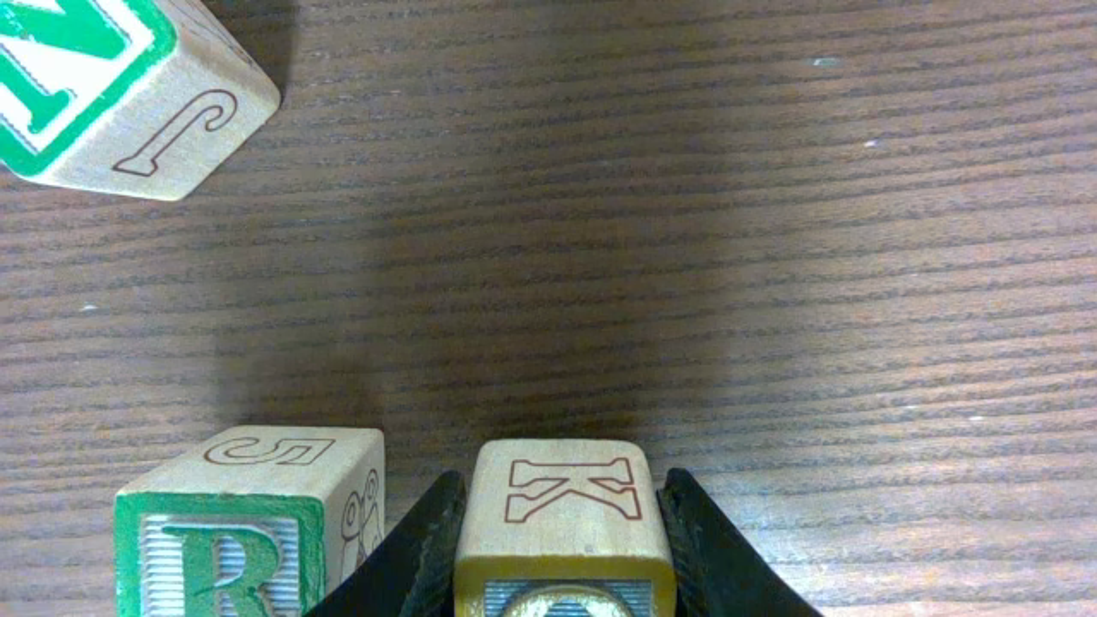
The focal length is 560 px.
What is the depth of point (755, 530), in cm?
11.1
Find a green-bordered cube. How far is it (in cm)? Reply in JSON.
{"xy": [139, 95], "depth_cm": 7.4}
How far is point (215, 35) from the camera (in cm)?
8.8
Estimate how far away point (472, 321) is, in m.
0.106
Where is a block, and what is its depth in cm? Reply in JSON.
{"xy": [561, 547], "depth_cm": 7.5}
